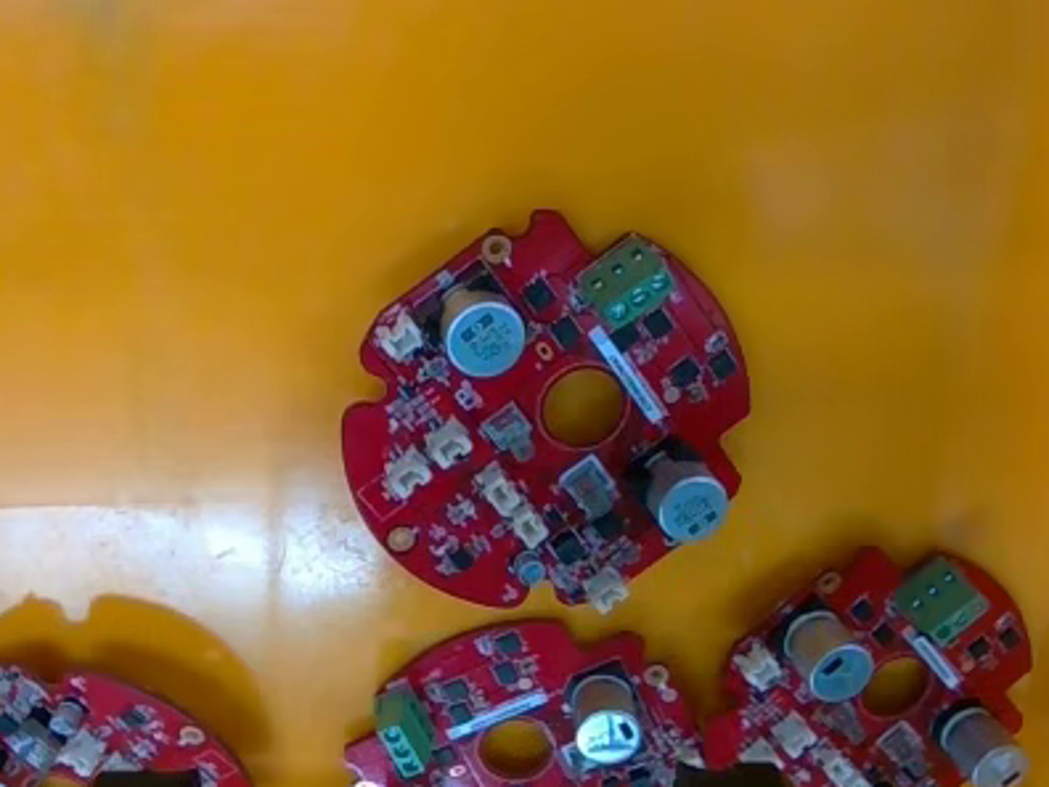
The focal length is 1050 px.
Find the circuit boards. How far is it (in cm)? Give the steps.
Location: (544, 409)
Endpoints: (386, 546), (710, 294)
Span in the image = √((710 − 386)² + (546 − 294)²) = 410 px
True span ≈ 9.0 cm
Depth = focal length × true span ÷ span in the image = 1050 × 9.0 ÷ 410 = 23.0 cm
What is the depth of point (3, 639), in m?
0.26
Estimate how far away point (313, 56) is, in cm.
20.0
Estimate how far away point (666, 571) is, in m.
0.26
